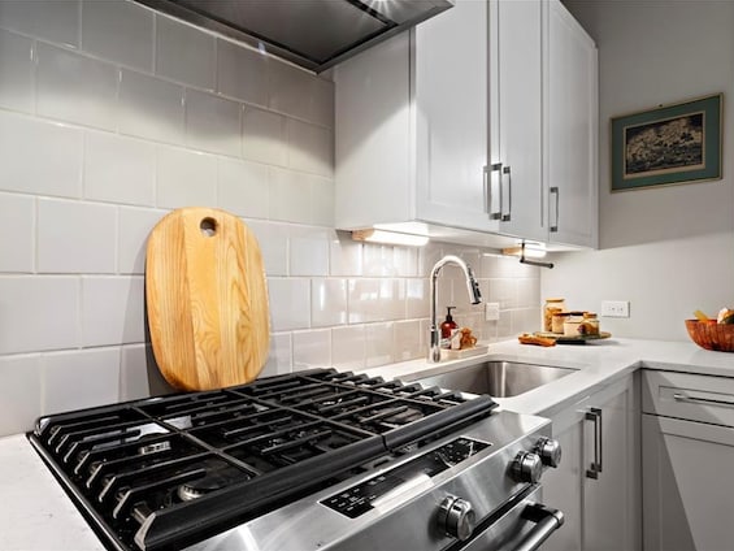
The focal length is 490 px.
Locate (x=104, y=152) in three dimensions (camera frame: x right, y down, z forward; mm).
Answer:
(-556, -260, 1012)

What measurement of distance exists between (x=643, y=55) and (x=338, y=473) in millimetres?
2649

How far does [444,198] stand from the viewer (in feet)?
4.57

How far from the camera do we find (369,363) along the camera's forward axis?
5.21ft

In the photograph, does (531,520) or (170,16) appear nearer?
(531,520)

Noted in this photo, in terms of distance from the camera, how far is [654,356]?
1.92 meters

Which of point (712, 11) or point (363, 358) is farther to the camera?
point (712, 11)

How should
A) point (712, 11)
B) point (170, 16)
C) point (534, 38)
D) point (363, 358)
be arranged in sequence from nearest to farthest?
point (170, 16)
point (363, 358)
point (534, 38)
point (712, 11)

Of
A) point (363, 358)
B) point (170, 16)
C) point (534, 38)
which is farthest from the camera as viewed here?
point (534, 38)

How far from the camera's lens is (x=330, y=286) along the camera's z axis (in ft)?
4.83

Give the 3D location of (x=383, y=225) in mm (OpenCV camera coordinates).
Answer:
(47, -142, 1381)

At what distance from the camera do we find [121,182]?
1034mm

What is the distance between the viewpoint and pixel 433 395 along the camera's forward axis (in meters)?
1.07

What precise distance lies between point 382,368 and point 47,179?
1.07 metres

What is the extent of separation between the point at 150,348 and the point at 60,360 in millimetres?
176

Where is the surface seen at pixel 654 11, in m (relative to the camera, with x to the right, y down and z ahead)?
(1.40, -1.29, 2.42)

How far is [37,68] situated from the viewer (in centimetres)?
92

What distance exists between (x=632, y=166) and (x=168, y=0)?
228 cm

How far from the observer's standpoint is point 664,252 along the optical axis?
2406 millimetres

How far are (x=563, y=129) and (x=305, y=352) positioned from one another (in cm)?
155

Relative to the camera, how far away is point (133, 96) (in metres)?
1.06

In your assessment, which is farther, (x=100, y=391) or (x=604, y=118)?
(x=604, y=118)

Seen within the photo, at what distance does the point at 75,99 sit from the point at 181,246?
1.18 feet
